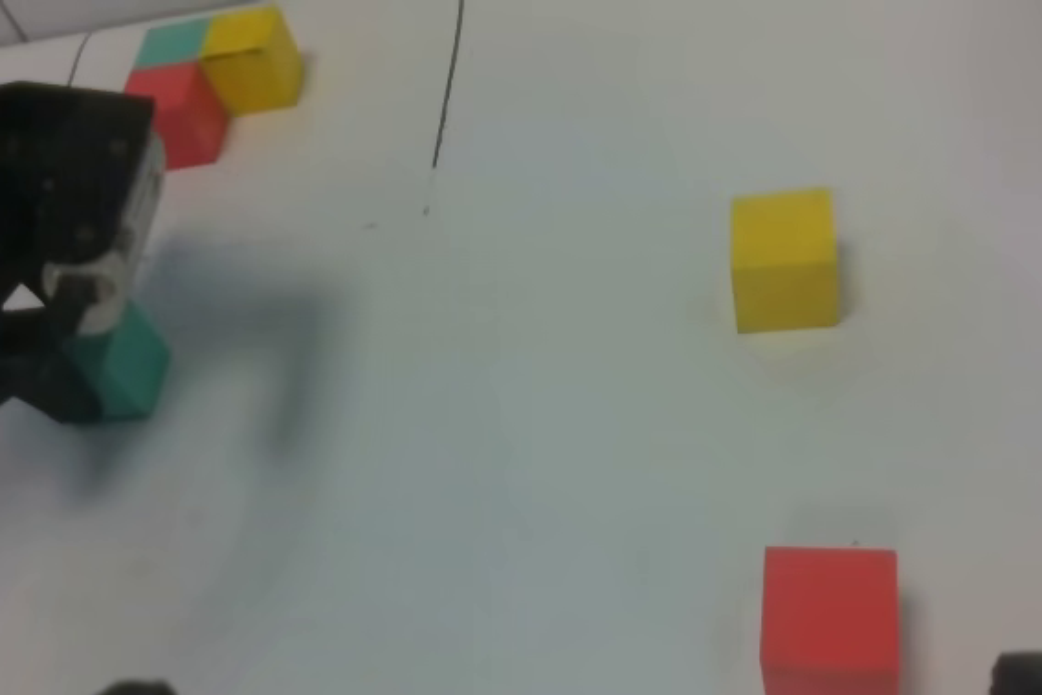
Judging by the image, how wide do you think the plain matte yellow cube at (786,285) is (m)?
0.036m
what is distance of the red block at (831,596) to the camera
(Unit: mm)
318mm
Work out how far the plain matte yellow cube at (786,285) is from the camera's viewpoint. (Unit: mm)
403mm
